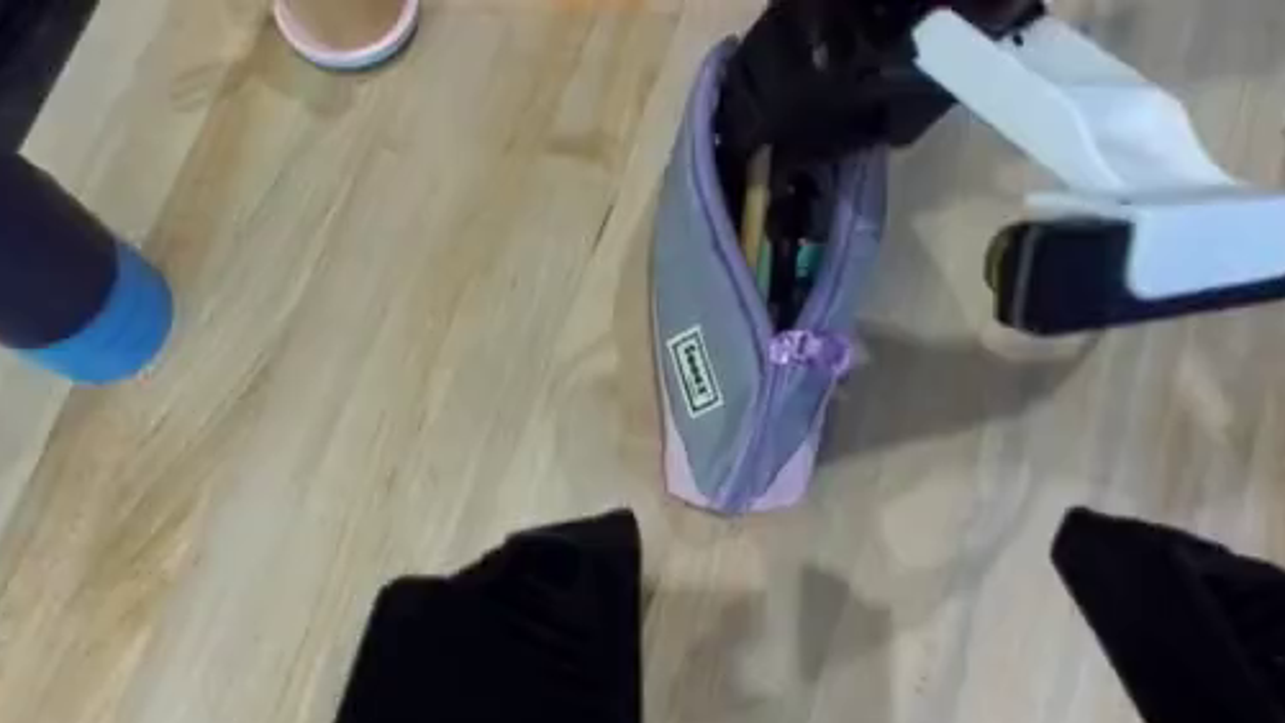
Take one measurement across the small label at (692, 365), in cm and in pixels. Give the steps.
Actual size ≈ 3.8 cm
Edge pixels: (682, 333), (707, 411)
Size in pixels = √((707 - 682)² + (411 - 333)²) = 82 px
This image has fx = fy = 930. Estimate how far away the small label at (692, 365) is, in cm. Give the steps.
Distance from the camera = focal length × actual size / size in pixels = 930 × 3.8 / 82 = 43.1 cm
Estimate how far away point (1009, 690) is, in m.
0.47
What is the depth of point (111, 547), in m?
0.47
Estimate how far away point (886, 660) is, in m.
0.47
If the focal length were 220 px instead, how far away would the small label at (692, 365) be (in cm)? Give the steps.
Distance from the camera = focal length × actual size / size in pixels = 220 × 3.8 / 82 = 10.2 cm
